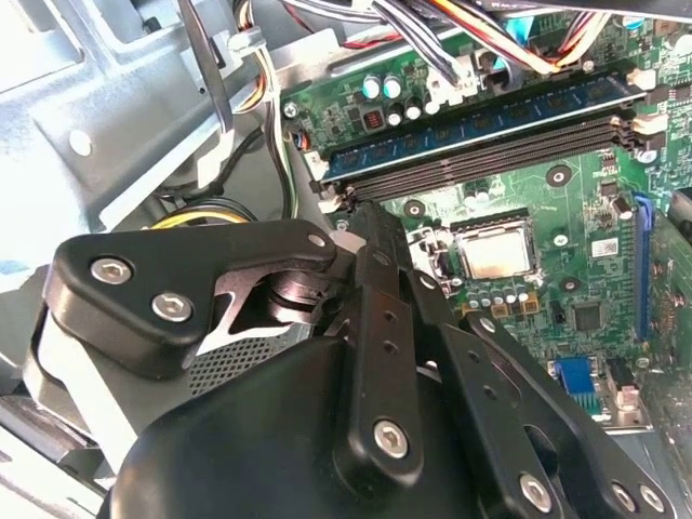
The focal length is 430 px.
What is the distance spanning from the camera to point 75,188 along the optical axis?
0.103m

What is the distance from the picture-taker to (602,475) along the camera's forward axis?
0.271 ft

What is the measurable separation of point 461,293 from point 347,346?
0.197 metres

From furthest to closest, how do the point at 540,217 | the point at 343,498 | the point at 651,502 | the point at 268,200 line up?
the point at 268,200
the point at 540,217
the point at 651,502
the point at 343,498

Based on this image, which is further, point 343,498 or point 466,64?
point 466,64

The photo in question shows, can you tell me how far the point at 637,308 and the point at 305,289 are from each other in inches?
9.07

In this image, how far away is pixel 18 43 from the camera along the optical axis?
0.097m

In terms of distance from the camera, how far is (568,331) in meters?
0.278

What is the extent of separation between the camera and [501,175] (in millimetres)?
220

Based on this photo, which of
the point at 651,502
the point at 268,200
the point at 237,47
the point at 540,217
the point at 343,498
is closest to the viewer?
the point at 343,498

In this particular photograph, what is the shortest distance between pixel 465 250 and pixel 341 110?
104 millimetres

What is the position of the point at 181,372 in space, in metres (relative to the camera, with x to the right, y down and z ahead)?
(-0.030, 0.021, 0.078)

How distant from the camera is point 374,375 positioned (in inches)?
3.00

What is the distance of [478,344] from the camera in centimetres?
10.1

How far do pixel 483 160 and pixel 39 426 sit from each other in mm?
222

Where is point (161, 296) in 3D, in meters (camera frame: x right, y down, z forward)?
(-0.033, 0.007, 0.077)

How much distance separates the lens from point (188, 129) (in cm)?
14.2

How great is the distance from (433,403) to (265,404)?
0.035 metres

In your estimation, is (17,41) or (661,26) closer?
(17,41)

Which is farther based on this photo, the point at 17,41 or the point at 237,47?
the point at 237,47

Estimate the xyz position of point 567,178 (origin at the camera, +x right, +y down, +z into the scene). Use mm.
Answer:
(112, -39, 215)

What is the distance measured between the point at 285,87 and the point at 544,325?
21.6 centimetres

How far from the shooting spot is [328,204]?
0.226 meters
